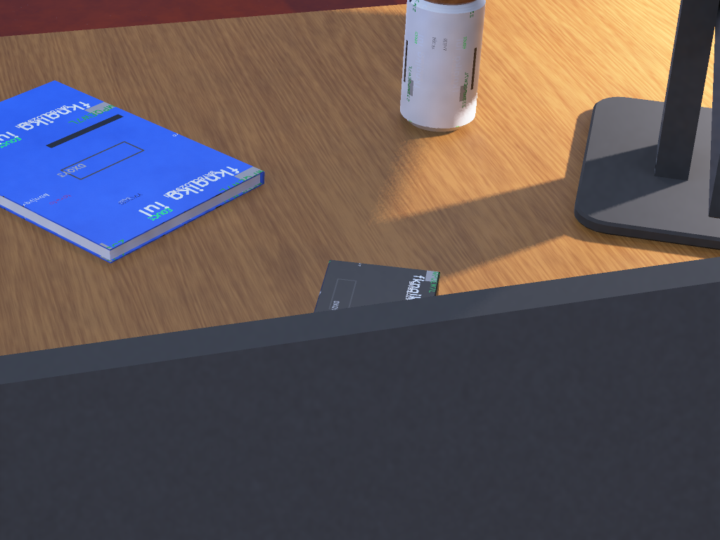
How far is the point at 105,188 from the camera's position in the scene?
111.8cm

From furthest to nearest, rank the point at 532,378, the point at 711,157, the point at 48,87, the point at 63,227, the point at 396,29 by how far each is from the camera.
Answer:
1. the point at 396,29
2. the point at 48,87
3. the point at 63,227
4. the point at 711,157
5. the point at 532,378

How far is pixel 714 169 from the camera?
89.4 centimetres

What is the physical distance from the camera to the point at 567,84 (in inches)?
52.52

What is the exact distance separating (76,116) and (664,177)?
1.491 feet

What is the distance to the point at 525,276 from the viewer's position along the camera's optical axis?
41.81 inches

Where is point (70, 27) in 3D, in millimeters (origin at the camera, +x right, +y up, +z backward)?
(-591, 495, -3191)

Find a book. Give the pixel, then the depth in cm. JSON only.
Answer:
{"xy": [107, 171], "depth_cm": 113.9}

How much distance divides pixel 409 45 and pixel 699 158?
0.789ft

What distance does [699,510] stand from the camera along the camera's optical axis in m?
0.792

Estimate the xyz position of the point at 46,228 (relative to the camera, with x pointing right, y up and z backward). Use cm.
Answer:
(-21.8, 2.9, -108.6)

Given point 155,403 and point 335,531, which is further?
point 335,531

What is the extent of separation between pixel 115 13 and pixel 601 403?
2680 millimetres

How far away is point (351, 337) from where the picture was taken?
66.5 cm

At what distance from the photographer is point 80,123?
1.204m

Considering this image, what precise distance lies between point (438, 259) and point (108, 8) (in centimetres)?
234.9

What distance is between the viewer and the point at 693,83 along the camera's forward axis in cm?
113.1

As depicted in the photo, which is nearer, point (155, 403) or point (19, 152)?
point (155, 403)
